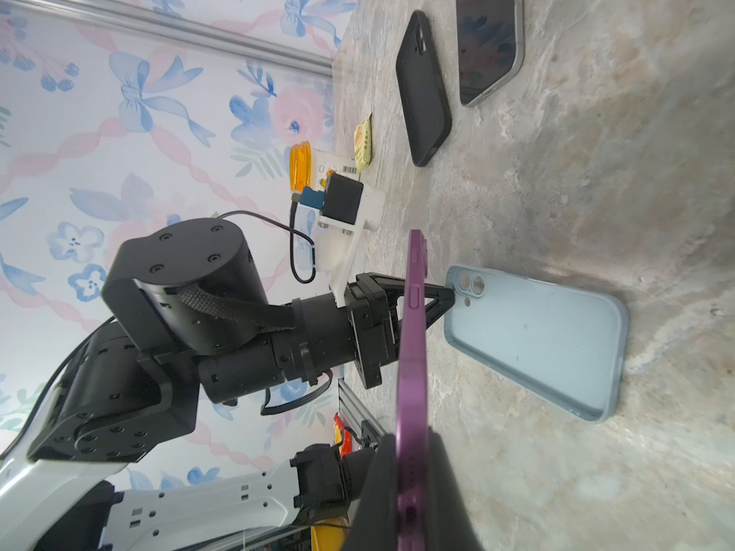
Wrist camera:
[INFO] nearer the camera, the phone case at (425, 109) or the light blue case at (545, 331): the light blue case
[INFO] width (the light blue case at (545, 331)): 0.078 m
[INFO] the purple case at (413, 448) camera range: 0.072 m
